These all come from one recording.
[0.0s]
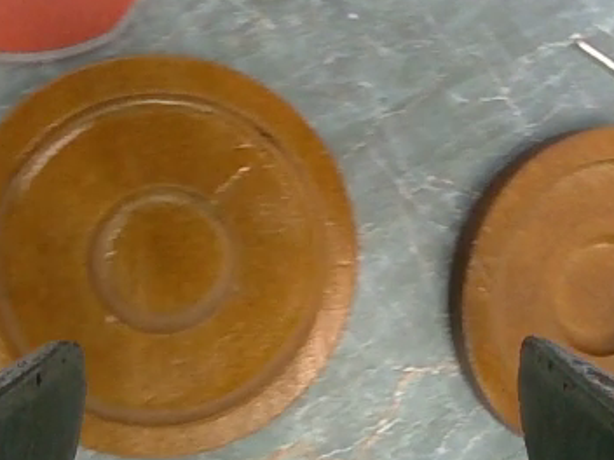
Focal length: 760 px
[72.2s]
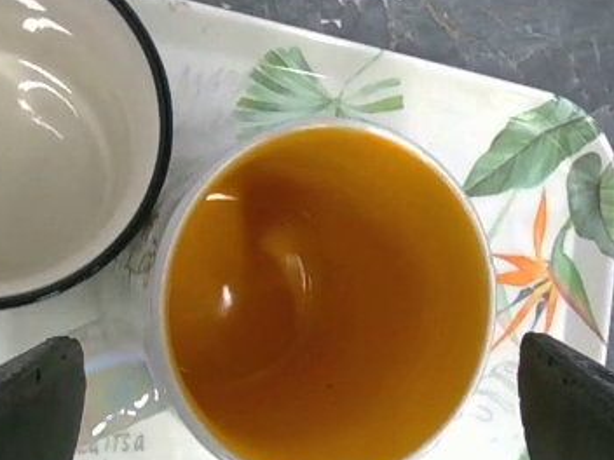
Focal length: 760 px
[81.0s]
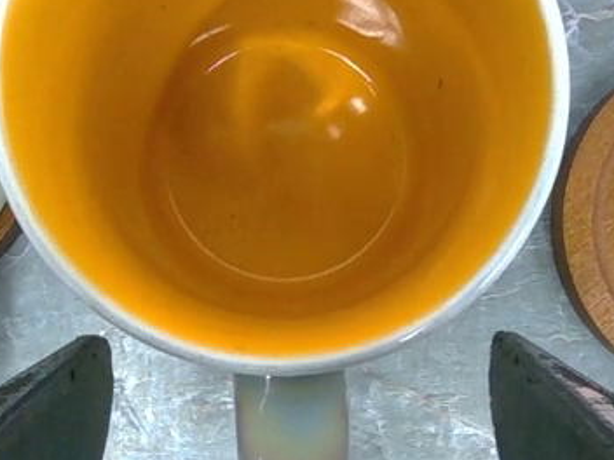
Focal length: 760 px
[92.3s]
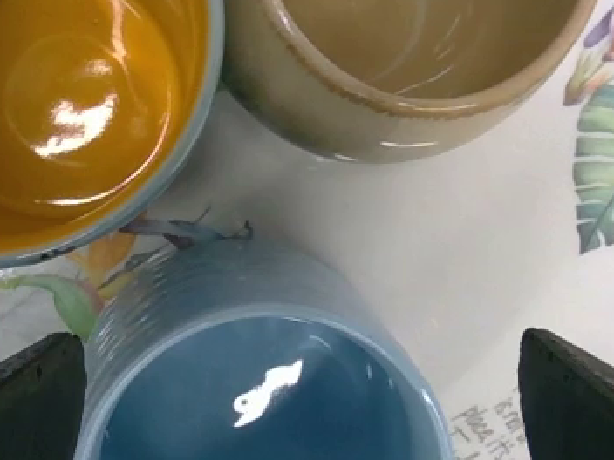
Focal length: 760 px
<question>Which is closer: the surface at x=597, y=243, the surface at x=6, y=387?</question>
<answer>surface at x=6, y=387</answer>
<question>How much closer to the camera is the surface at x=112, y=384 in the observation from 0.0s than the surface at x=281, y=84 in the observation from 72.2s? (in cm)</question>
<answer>9.5</answer>
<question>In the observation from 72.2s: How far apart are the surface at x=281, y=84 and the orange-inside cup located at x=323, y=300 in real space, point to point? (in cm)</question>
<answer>8.8</answer>
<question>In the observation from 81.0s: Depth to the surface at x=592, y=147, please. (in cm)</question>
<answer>23.3</answer>
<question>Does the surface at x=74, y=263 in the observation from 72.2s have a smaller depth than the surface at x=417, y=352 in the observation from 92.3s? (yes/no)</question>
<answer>Yes</answer>
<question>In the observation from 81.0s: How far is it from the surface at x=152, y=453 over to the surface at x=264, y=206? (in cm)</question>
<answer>9.8</answer>
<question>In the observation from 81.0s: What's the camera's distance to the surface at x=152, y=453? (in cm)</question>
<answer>23.7</answer>
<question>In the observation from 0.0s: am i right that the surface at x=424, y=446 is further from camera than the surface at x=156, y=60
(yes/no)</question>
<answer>Yes</answer>
